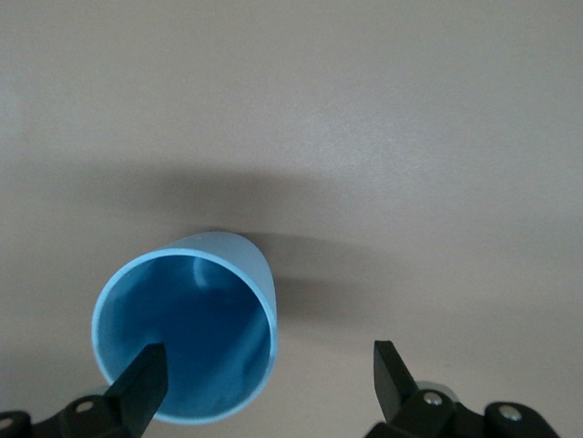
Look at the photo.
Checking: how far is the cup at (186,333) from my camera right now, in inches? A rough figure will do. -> 8
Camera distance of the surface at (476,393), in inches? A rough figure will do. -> 10
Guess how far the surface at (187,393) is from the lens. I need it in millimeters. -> 166
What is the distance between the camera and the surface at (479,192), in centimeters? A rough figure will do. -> 24
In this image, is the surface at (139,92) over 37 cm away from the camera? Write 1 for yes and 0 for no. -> 0
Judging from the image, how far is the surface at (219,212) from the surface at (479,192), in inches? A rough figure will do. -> 7
